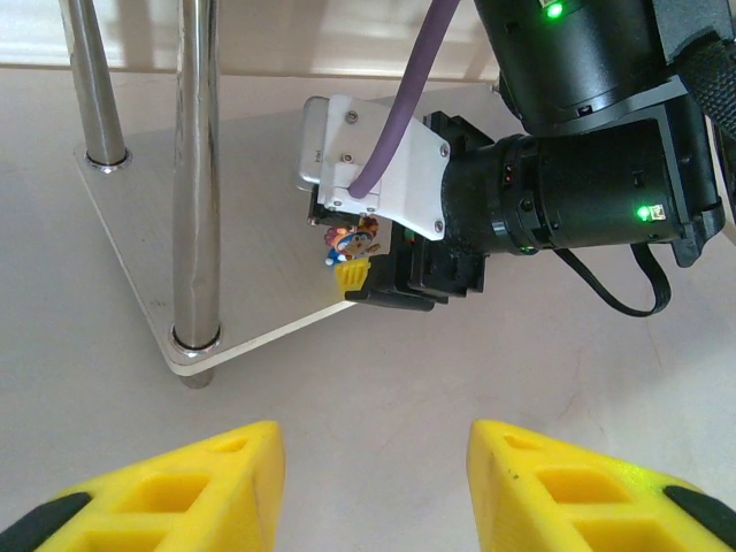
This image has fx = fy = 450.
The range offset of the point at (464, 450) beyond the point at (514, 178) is 14.8 centimeters.
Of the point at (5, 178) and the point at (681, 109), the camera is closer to the point at (681, 109).
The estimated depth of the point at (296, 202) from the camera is 35.9 centimeters.
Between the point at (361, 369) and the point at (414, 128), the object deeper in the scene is the point at (361, 369).
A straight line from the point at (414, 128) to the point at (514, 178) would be 5.3 centimeters long.
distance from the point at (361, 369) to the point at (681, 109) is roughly 27.3 centimeters
